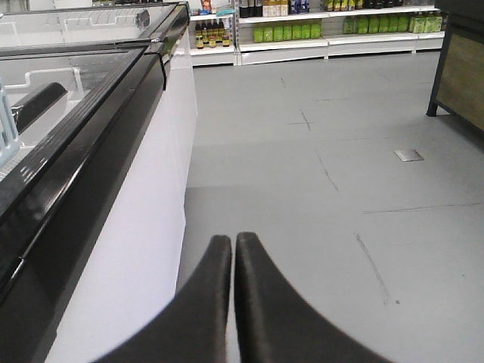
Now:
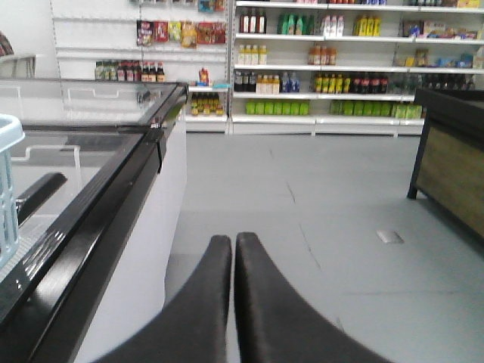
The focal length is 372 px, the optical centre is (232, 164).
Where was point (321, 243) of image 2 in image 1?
[337, 165]
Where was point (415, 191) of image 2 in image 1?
[435, 107]
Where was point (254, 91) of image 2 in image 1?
[261, 15]
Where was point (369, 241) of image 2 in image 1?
[387, 160]
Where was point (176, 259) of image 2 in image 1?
[194, 192]
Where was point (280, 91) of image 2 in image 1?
[289, 13]
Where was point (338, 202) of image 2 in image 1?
[354, 124]
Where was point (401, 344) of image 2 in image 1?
[421, 253]
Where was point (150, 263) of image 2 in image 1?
[165, 182]
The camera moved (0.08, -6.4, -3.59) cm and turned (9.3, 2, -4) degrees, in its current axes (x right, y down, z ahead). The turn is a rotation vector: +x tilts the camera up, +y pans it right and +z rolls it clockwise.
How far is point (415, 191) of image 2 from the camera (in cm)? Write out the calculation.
Same point in image 1: (435, 107)
Lens distortion: small
With the camera's turn undone = (435, 107) rotated by (-9.3, -2, 4) degrees = (418, 182)
Shift in y = 182 - 191 = -9 px, too small to triangulate
Estimated depth ≈ 254.2 cm
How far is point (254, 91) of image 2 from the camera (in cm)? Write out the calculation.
Same point in image 1: (261, 15)
Lens distortion: small
With the camera's turn undone = (261, 15) rotated by (-9.3, -2, 4) degrees = (255, 83)
Shift in y = 83 - 91 = -8 px, too small to triangulate
Estimated depth ≈ 403.2 cm
